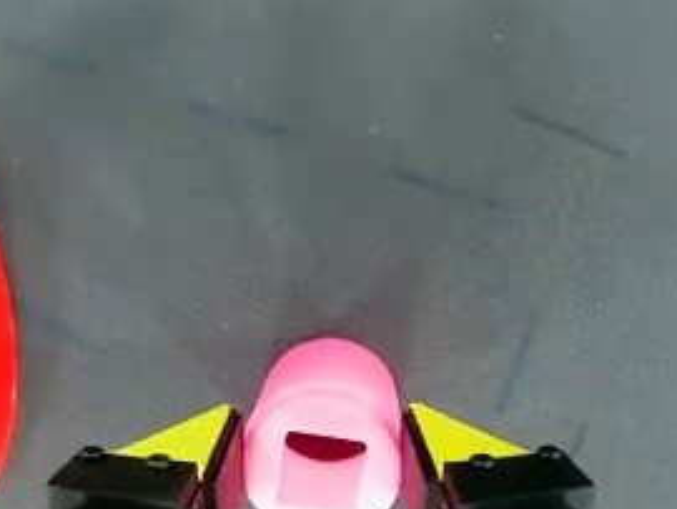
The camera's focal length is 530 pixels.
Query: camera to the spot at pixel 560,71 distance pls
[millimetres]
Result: ~152 mm
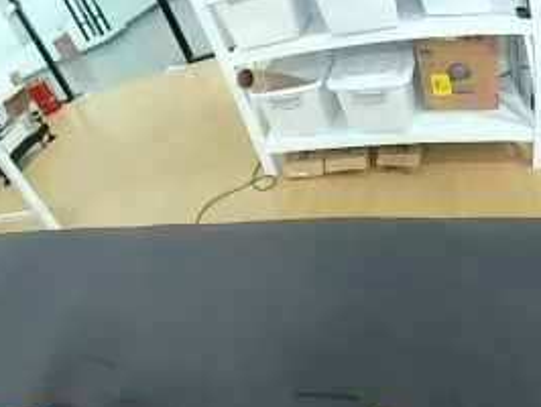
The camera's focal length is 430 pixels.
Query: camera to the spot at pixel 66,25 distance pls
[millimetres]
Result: ~3644 mm
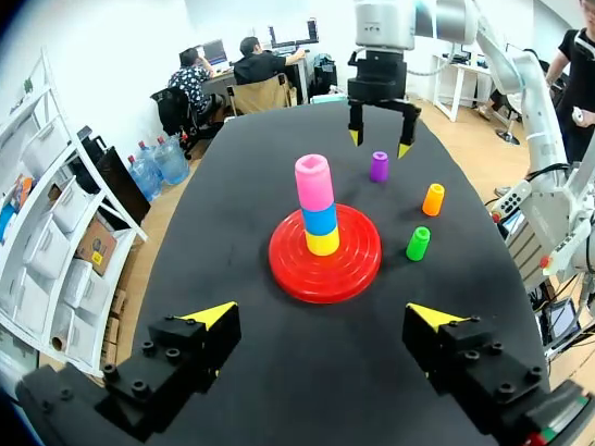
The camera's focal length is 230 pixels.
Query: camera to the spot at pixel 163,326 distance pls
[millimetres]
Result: ~67 mm
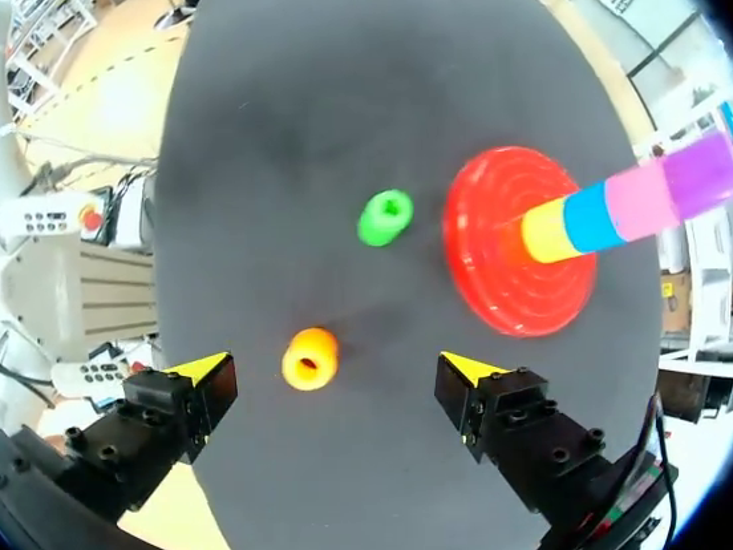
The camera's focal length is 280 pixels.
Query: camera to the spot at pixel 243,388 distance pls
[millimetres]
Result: ~193 mm
